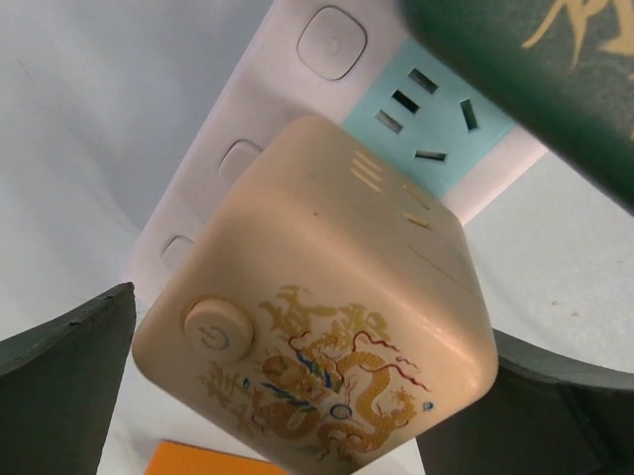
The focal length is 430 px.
Side of the white power strip @ (x=324, y=40) the gripper is on (as seen in the image): left
From the cream cube socket @ (x=312, y=336), the jaws are off to the left as seen in the photo.
Sliding the white power strip @ (x=324, y=40) over to the cream cube socket @ (x=312, y=336) would move it in the image in this vertical direction: down.
